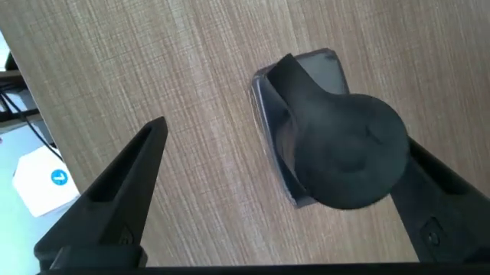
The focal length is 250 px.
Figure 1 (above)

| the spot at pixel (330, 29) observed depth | 16.8 cm |
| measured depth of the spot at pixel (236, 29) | 16.6 cm |
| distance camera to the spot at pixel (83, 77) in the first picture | 16.4 cm |
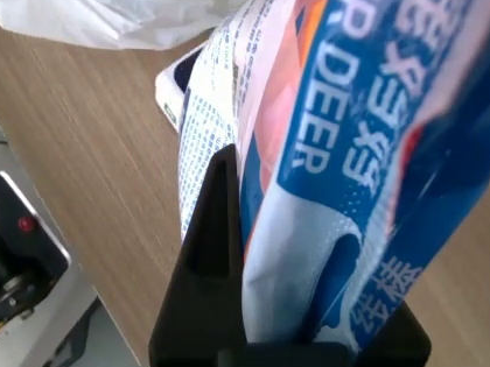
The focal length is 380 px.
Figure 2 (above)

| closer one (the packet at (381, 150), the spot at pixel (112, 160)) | The packet at (381, 150) |
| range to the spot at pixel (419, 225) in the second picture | 5.8 cm |
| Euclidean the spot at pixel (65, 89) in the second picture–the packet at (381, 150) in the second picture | 32.3 cm |
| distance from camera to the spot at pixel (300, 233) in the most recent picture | 6.1 cm |
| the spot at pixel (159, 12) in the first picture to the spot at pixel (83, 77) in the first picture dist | 6.6 cm |
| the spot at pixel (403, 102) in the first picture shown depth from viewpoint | 18.1 cm |
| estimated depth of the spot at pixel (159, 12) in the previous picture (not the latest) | 16.1 cm |
